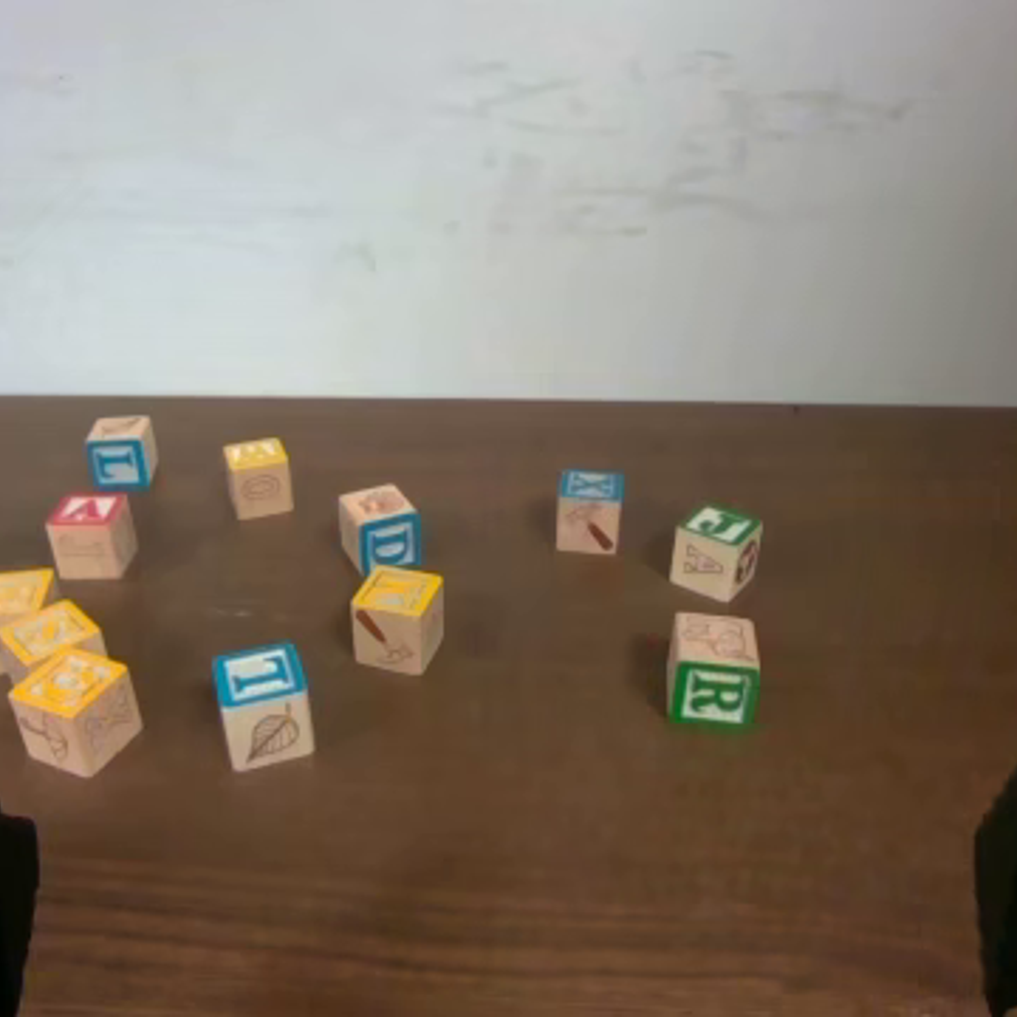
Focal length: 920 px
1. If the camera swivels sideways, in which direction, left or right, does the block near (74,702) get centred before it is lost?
left
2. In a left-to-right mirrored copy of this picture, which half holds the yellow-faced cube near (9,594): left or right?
right
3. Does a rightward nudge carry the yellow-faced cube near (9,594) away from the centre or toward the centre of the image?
toward the centre
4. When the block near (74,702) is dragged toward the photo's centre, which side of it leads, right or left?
right
